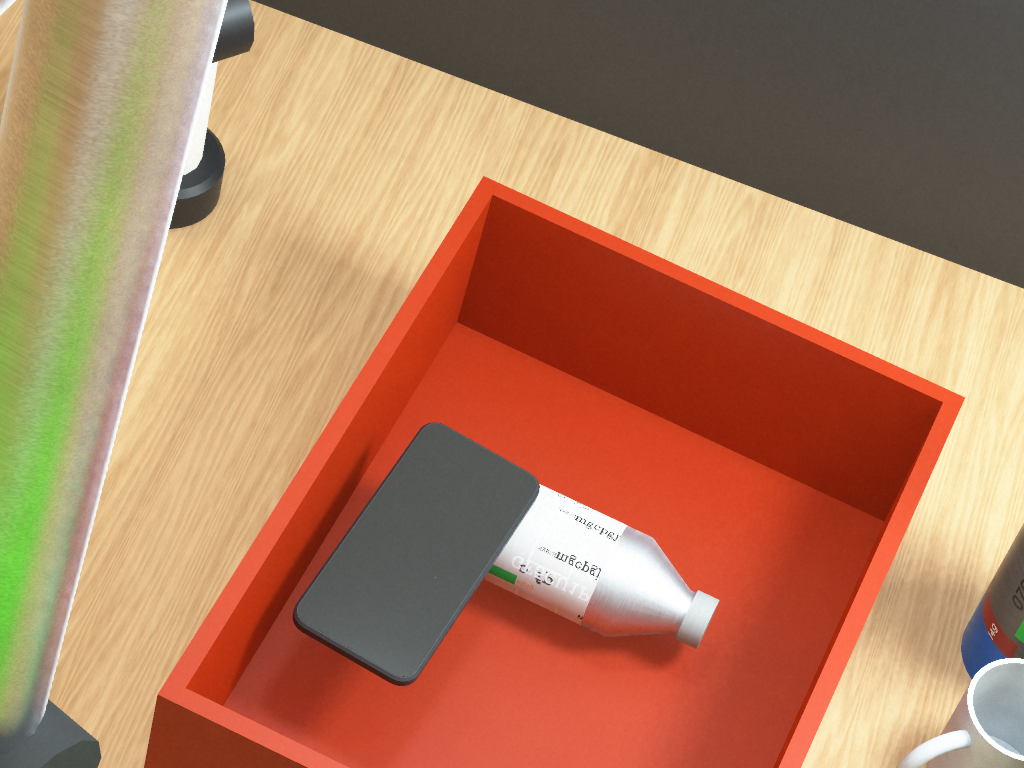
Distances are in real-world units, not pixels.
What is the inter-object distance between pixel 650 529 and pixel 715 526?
3.9cm

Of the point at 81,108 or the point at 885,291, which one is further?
the point at 885,291

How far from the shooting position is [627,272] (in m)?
1.751

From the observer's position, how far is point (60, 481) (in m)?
1.205

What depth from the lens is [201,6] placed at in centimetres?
103.9

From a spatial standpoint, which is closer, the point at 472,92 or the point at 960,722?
the point at 960,722

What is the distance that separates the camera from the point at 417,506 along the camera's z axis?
5.479 feet

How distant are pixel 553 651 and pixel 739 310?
8.60 inches

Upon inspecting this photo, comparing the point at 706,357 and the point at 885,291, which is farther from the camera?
the point at 885,291

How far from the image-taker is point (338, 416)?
1.635 meters

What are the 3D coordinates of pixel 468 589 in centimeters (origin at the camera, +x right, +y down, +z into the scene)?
(-2.3, 11.0, 164.6)

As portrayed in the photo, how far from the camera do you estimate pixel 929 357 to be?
1900 mm

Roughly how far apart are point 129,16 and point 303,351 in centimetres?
78.8

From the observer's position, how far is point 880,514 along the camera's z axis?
1.808 metres

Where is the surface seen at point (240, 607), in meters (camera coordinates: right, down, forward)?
(-0.138, 0.113, 1.563)

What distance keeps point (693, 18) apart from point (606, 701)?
436mm

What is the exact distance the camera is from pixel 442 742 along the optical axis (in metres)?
1.662
